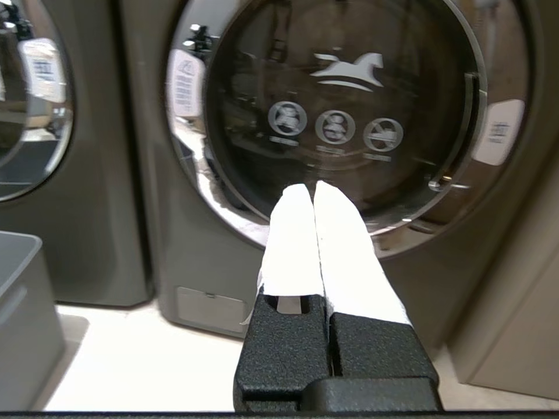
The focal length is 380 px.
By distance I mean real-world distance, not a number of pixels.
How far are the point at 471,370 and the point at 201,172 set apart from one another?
2.436 feet

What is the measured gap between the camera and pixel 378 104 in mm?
564

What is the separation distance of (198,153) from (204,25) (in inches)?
7.69

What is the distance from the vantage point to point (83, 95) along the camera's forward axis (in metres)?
0.635

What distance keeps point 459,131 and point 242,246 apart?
428 millimetres

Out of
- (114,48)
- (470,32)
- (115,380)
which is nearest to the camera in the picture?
(470,32)

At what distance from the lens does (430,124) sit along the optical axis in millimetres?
574

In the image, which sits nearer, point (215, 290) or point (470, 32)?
point (470, 32)

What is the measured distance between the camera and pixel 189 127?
23.93 inches

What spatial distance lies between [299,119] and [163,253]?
1.362 ft

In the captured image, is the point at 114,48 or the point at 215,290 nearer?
the point at 114,48

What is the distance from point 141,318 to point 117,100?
53.5 cm

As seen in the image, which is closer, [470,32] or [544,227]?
[470,32]

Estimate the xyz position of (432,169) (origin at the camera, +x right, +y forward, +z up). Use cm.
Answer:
(24.9, 61.2, 6.5)

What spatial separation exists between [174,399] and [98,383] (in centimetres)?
16.4

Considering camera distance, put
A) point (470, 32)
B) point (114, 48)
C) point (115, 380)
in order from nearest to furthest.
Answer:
point (470, 32) < point (114, 48) < point (115, 380)

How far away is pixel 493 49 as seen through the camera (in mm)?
502

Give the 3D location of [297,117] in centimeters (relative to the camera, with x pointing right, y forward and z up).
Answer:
(2.9, 58.7, 14.3)

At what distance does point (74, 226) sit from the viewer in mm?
793

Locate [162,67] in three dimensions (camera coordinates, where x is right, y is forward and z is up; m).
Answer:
(-0.177, 0.570, 0.215)

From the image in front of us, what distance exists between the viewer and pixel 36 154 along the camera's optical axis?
694 mm

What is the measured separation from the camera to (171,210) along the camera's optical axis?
2.367 ft

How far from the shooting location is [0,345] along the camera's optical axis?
0.598 metres
